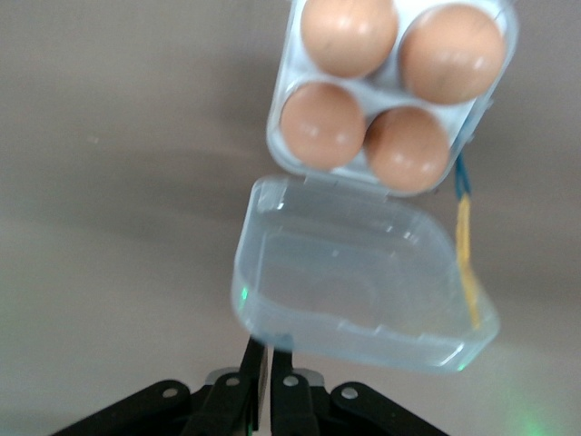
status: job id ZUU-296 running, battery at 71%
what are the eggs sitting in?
a clear plastic egg carton
How far is the lid @ [359, 277] from me, looking through this camera?
approx. 9.9 inches
Give me the range from the camera to the surface at [503, 288].
approx. 11.5 inches
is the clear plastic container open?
yes, its lid is flipped open.
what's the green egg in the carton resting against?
there's no green egg, they're all brown
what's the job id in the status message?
ZUU-296
